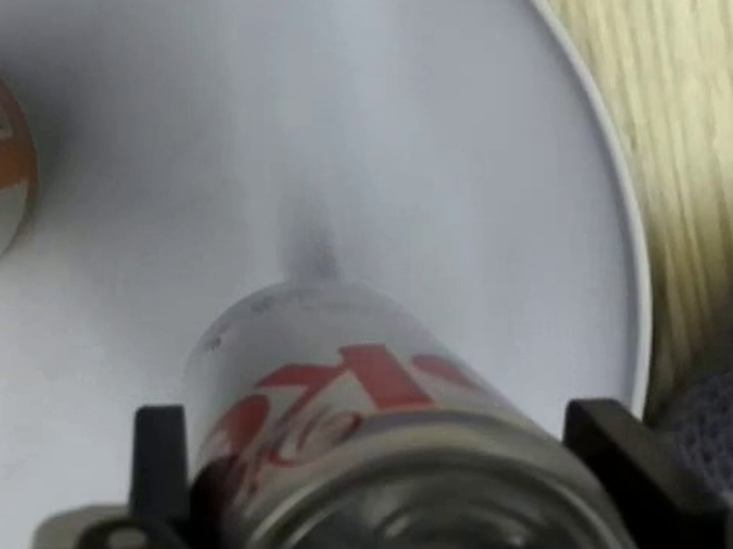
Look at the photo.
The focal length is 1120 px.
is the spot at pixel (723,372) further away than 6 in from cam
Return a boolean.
True
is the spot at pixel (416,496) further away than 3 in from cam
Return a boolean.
True
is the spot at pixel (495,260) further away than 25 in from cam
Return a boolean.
False
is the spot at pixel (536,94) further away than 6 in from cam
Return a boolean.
True
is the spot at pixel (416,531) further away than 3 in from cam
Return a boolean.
True
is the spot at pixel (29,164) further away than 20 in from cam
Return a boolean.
False
